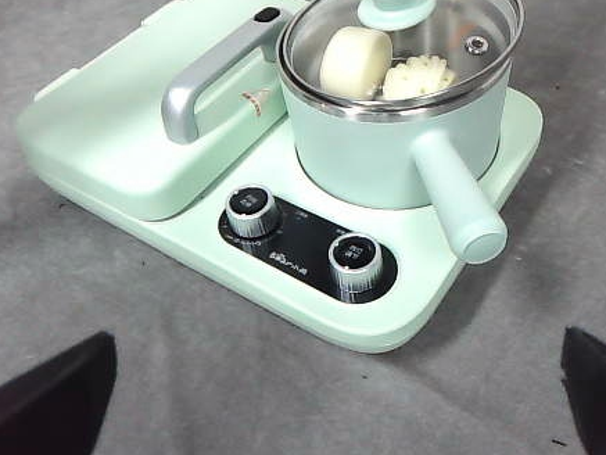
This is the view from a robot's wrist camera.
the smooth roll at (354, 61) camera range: 0.430 m
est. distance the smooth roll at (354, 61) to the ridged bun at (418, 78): 0.049 m
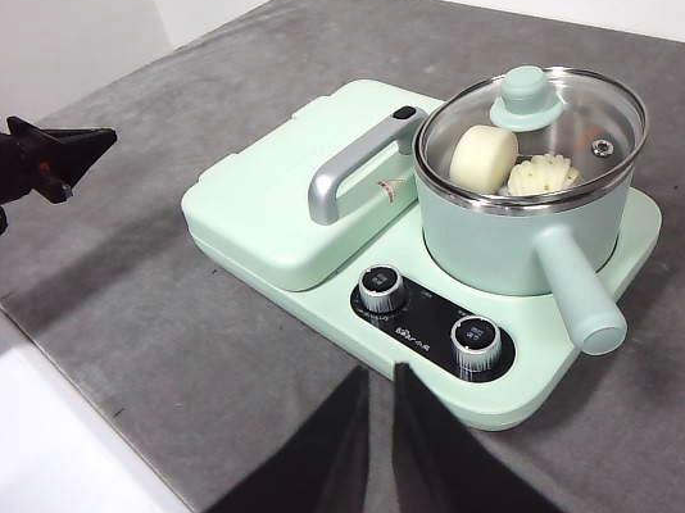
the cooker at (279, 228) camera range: 0.469 m
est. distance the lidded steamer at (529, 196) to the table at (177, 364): 0.323 m
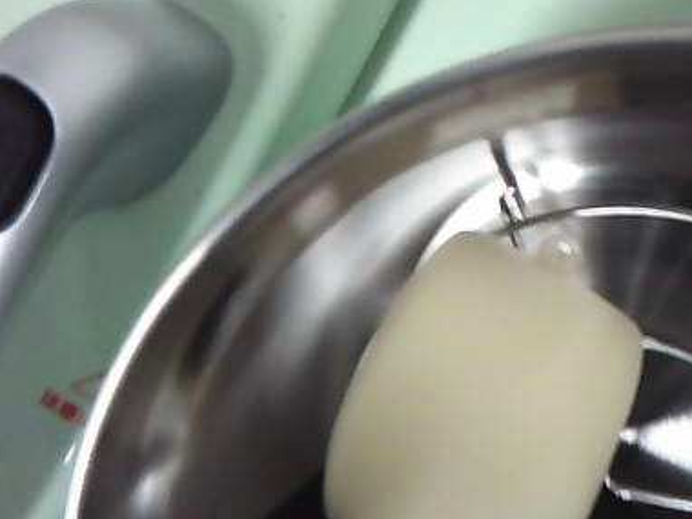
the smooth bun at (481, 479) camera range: 0.090 m
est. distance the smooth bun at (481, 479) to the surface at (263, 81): 0.093 m
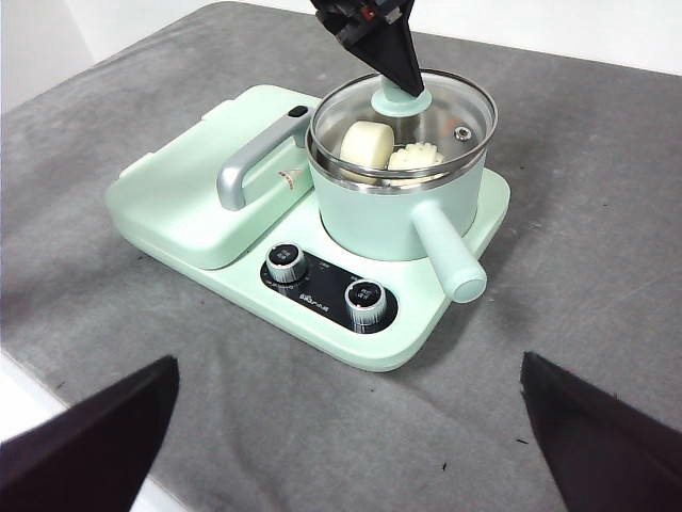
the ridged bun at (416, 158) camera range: 0.422 m
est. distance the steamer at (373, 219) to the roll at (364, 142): 0.081 m
